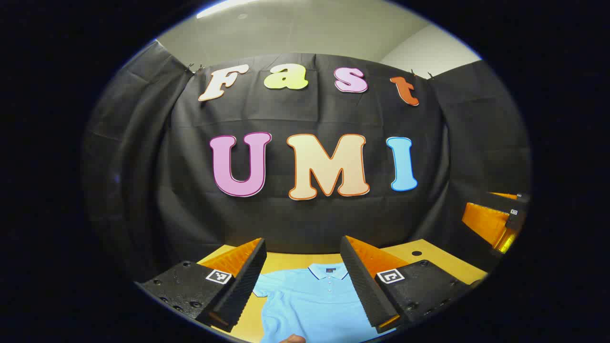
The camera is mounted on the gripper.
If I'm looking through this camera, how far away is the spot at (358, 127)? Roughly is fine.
64 cm

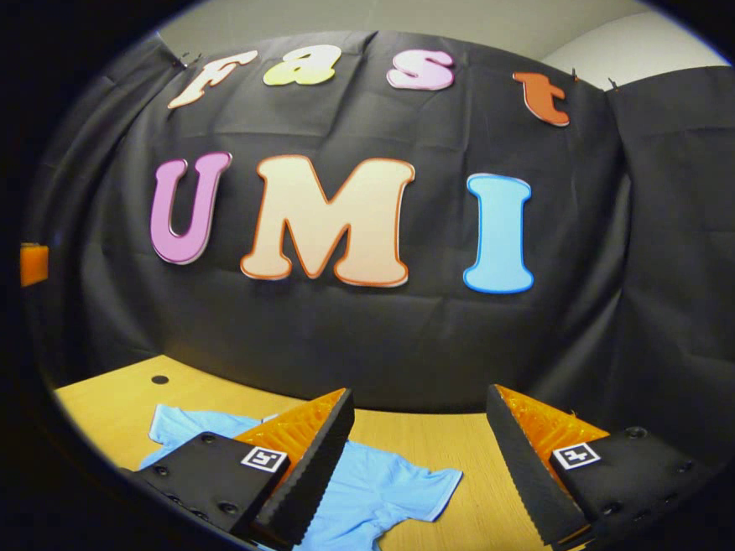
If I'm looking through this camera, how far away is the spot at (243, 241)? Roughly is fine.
54 cm

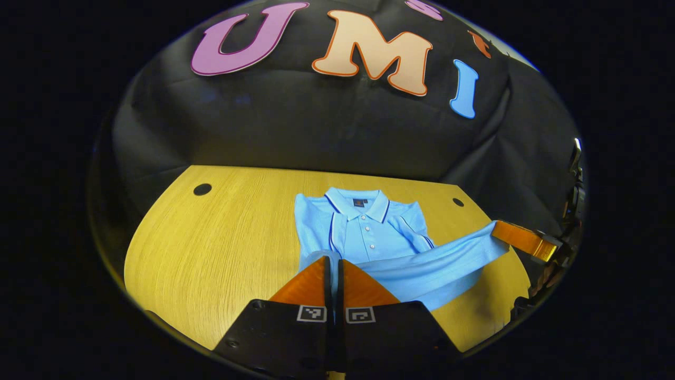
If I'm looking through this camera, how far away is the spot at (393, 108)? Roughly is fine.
38 cm

